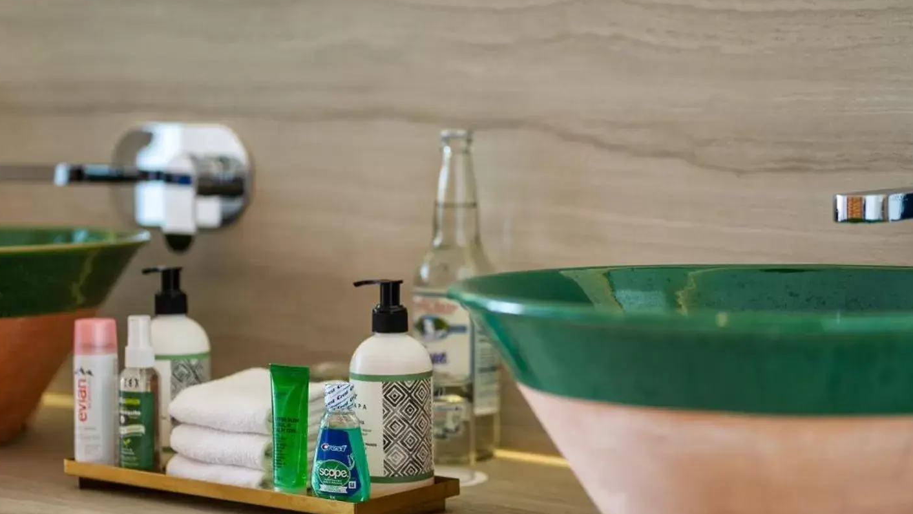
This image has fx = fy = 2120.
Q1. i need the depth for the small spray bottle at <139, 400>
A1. About 6.5 ft

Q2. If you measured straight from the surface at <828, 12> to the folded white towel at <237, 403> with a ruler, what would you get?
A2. About 2.1 ft

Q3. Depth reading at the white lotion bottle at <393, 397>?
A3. About 6.1 ft

